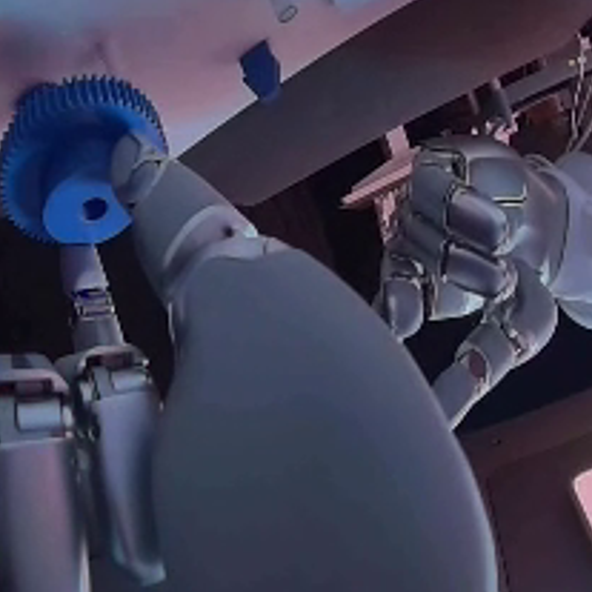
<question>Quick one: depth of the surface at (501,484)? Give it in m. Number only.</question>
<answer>2.266</answer>
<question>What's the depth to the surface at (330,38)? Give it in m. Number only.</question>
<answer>0.231</answer>
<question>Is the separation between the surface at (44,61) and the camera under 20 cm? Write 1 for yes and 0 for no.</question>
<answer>1</answer>
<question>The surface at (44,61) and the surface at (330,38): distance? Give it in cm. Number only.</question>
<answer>17.5</answer>
